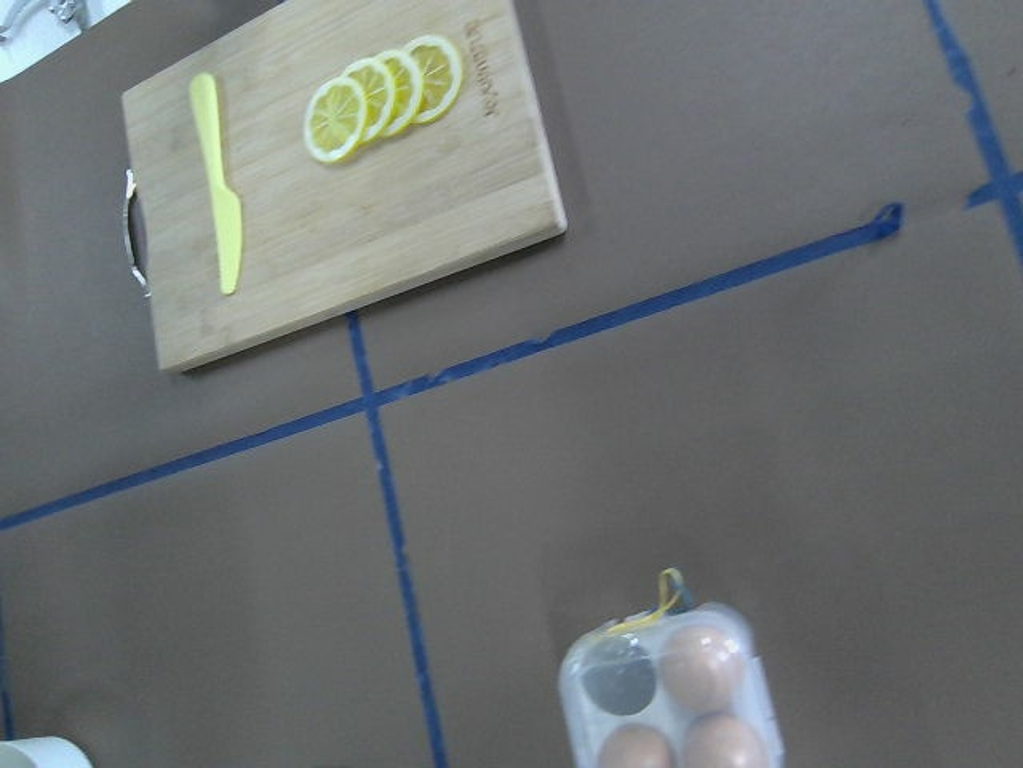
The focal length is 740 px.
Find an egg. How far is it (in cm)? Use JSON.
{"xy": [700, 660], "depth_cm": 37.4}
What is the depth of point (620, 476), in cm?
45.1
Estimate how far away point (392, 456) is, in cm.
50.9
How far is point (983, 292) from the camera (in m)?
0.39
